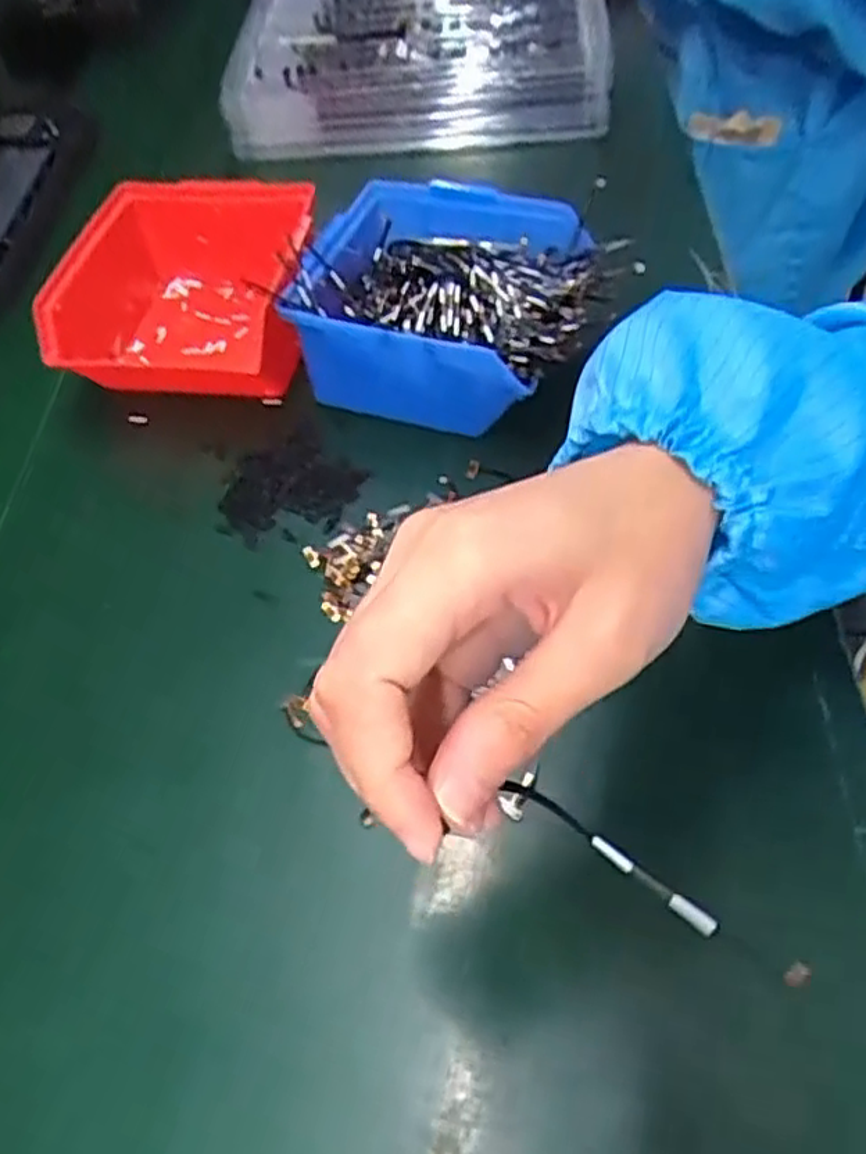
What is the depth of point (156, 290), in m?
0.452
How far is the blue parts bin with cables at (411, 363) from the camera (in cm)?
45.6
